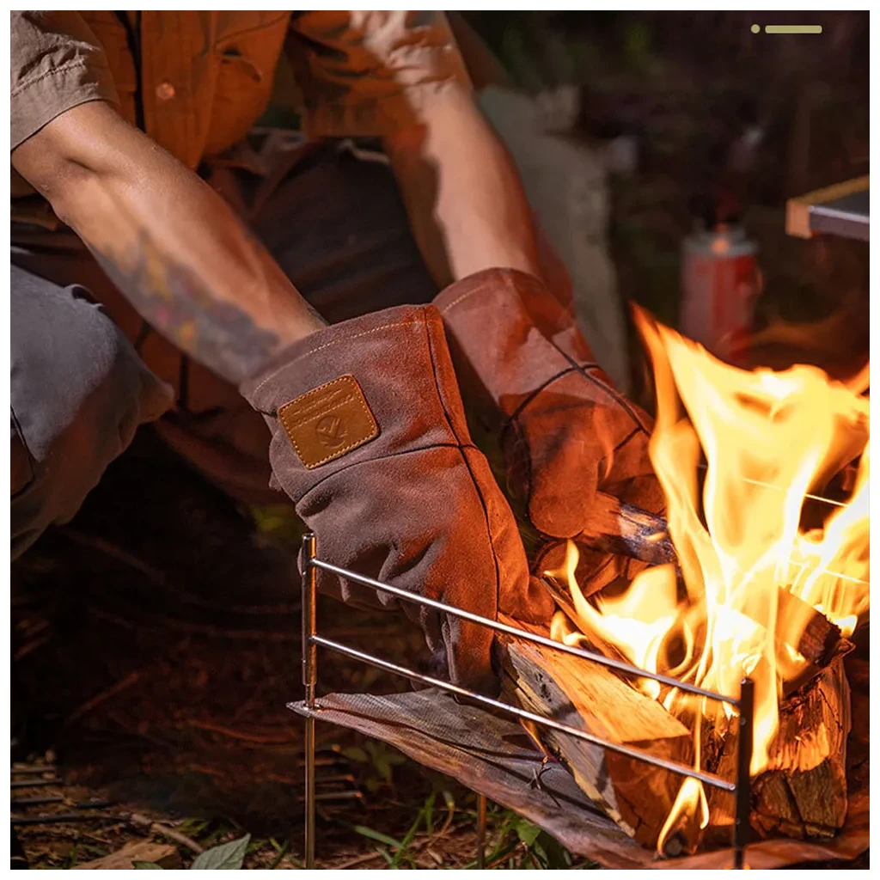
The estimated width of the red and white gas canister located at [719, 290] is 7 cm.
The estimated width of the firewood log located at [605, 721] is 7 cm.
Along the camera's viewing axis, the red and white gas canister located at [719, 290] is 195 cm out.
